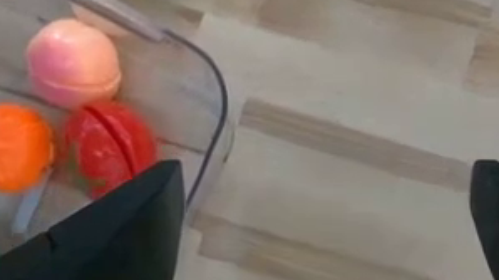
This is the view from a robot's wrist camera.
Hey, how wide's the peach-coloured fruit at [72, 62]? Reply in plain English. Side to side, the width of the peach-coloured fruit at [72, 62] is about 5.0 centimeters.
